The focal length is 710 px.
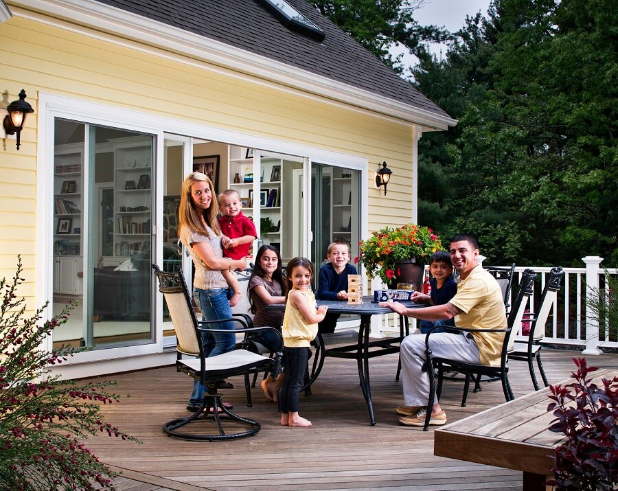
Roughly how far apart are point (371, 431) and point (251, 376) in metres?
2.18

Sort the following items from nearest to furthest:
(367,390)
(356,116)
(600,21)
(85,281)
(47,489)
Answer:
(47,489), (367,390), (85,281), (356,116), (600,21)

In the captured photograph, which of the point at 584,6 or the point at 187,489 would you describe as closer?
the point at 187,489

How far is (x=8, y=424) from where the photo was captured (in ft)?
7.52

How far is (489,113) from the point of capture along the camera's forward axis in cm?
1559

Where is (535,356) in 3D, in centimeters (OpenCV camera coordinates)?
(181, 89, 565)

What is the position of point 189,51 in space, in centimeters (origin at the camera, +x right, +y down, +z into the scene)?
(-111, -180, 658)

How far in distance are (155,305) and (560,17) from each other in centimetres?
1025

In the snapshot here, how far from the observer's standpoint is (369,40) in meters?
17.5

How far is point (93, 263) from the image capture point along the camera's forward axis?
6.08m

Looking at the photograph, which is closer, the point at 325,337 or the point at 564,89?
the point at 325,337

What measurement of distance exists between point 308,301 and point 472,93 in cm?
1406

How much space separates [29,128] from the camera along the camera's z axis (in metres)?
5.61

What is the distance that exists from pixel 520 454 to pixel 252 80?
19.2ft

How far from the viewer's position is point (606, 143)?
41.7 ft

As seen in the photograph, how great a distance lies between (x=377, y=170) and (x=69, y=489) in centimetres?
771

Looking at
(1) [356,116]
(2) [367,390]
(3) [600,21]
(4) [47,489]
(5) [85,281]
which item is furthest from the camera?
(3) [600,21]

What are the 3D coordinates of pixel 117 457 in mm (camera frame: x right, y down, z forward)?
(-1004, 1110, 3701)

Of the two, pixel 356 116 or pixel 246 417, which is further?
pixel 356 116

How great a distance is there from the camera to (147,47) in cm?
645

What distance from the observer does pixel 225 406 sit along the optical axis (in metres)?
4.61

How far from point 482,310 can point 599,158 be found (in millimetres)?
9336

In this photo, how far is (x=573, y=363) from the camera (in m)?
6.96
